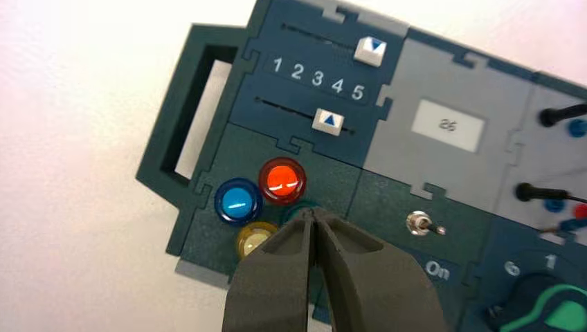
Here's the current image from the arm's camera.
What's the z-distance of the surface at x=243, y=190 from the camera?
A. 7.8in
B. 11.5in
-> A
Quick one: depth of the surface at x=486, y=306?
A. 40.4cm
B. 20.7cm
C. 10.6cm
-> B
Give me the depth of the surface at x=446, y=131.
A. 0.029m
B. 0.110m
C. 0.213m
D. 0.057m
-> C
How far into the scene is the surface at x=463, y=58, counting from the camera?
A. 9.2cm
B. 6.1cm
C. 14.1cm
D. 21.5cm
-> D
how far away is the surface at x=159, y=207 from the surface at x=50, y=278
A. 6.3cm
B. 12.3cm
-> B
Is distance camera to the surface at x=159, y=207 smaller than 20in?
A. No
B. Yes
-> B
